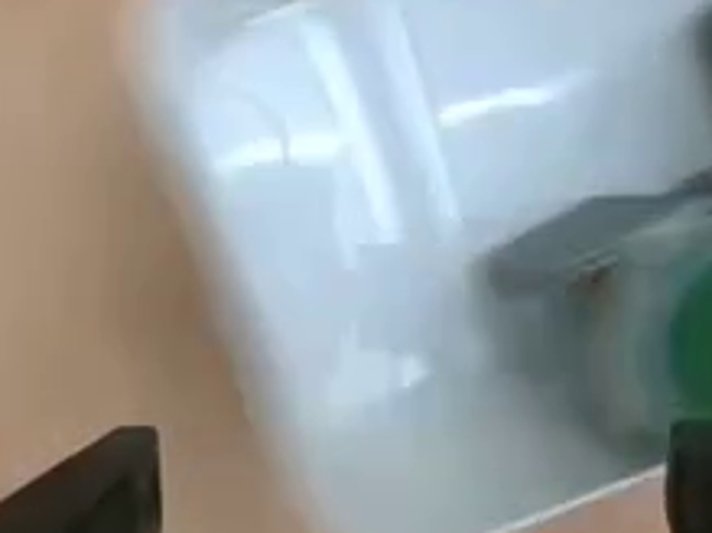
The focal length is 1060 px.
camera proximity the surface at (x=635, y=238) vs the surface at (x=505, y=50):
The surface at (x=635, y=238).
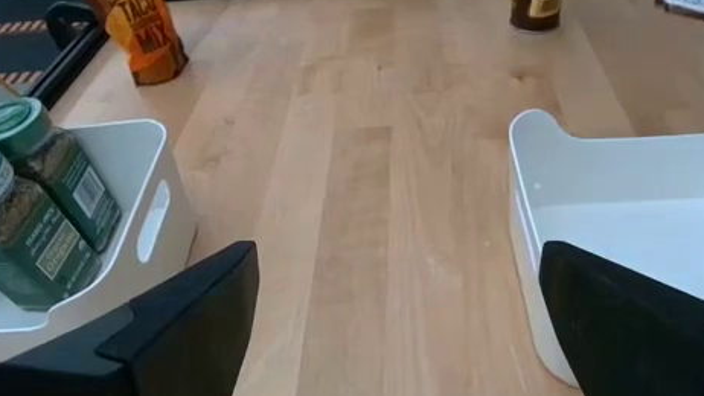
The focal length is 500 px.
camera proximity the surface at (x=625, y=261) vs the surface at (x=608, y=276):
The surface at (x=608, y=276).
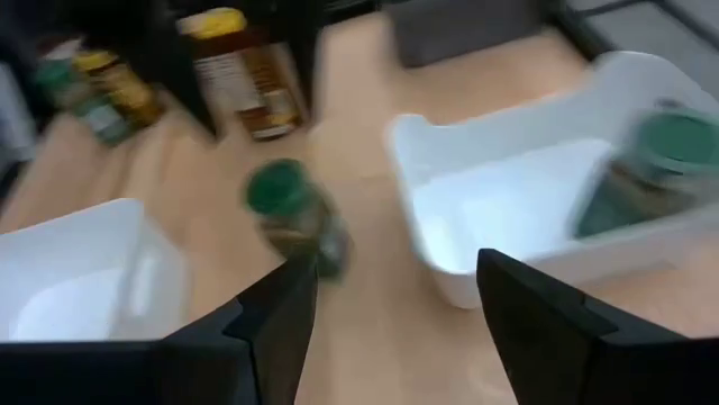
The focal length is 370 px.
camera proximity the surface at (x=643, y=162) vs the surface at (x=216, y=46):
The surface at (x=643, y=162).
